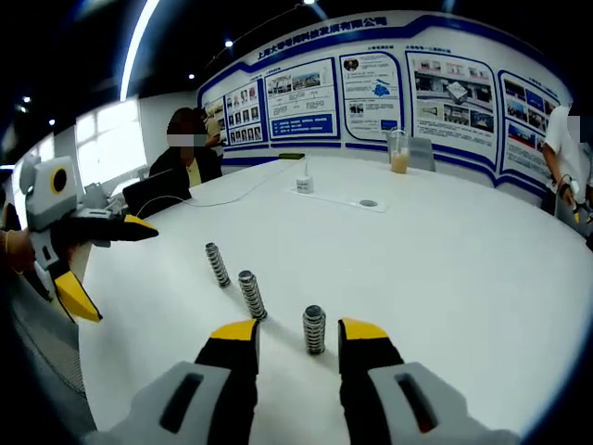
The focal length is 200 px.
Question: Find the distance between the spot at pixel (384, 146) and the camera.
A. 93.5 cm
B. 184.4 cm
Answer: B

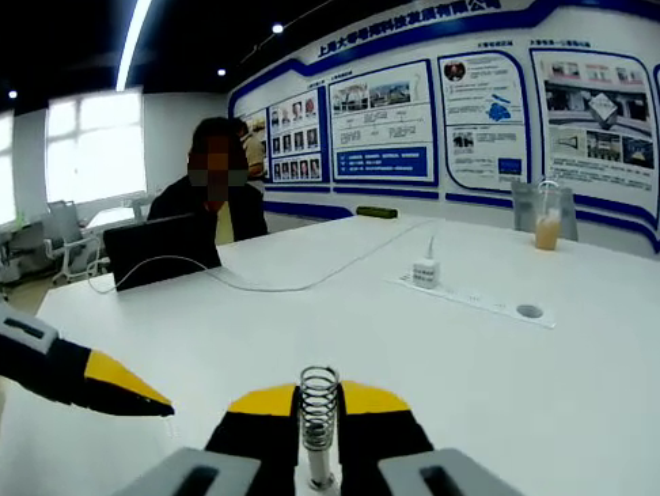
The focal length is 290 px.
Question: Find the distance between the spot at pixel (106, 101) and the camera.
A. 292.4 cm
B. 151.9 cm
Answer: A

